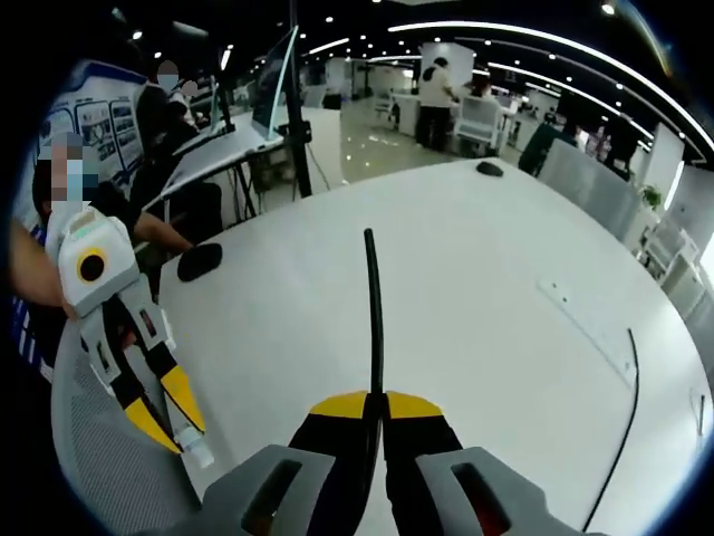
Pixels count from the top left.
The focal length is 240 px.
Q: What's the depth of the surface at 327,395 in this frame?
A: around 0.224 m
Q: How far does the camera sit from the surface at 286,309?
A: around 0.297 m
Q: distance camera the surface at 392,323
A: around 0.287 m
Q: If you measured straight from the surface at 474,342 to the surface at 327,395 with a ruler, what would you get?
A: around 0.186 m
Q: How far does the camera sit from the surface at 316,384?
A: around 0.232 m
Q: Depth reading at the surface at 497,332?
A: around 0.276 m
